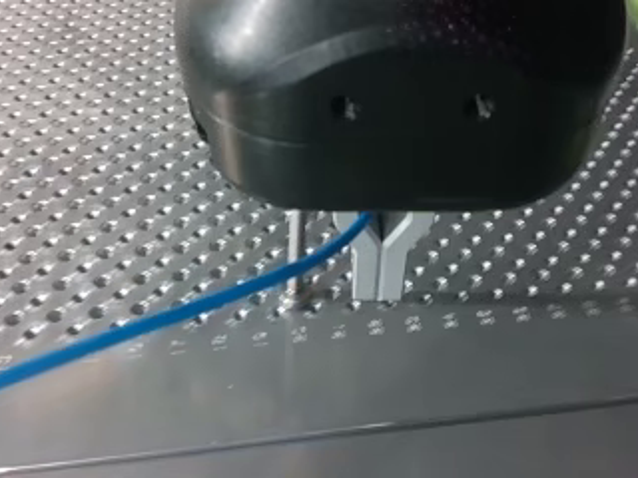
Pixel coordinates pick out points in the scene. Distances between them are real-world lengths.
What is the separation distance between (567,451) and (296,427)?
123 millimetres

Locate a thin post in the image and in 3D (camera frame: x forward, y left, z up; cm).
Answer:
[298, 247], at (29.1, 1.0, -0.4)

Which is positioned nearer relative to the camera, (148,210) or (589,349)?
(589,349)

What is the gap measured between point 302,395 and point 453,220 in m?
0.150

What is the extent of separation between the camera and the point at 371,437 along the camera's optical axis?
0.887 feet

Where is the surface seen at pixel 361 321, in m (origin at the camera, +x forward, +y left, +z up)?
(0.314, -0.022, -0.043)

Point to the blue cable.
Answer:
(152, 323)

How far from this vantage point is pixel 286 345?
0.301 m

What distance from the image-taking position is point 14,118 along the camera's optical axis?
1.353 ft

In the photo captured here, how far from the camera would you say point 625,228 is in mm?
371

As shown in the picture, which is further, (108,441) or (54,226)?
(54,226)

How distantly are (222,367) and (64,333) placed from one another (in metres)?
0.080

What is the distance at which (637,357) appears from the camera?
30.7cm

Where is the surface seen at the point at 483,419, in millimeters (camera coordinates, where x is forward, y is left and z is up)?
(280, -77, -84)

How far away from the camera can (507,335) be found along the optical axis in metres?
0.312

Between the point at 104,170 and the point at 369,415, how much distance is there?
0.227 m

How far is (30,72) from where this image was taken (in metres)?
0.449

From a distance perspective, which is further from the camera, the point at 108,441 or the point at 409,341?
the point at 409,341

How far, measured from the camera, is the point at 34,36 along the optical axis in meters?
0.483
